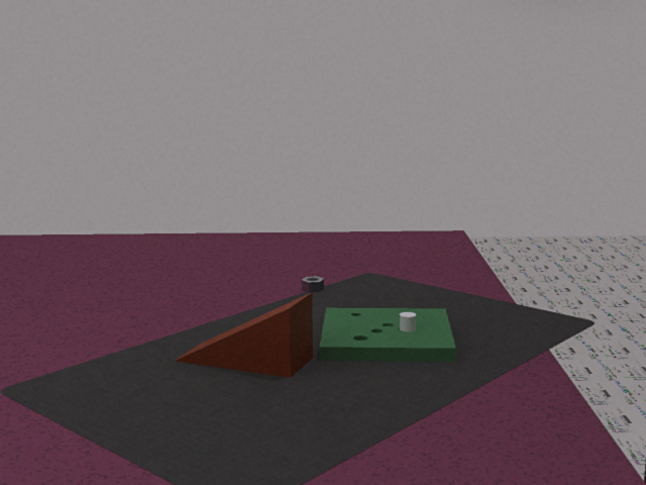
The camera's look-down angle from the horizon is 13 degrees.
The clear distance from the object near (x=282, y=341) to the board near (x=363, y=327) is 0.3 inches.
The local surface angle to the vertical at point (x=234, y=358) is 0 degrees.
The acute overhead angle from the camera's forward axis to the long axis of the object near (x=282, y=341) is 68 degrees.
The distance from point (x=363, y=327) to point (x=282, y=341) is 5.2 inches.
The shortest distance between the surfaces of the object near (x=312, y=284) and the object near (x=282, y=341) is 8.5 inches.
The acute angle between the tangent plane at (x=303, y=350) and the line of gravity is 0 degrees.
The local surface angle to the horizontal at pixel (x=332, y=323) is 0 degrees.
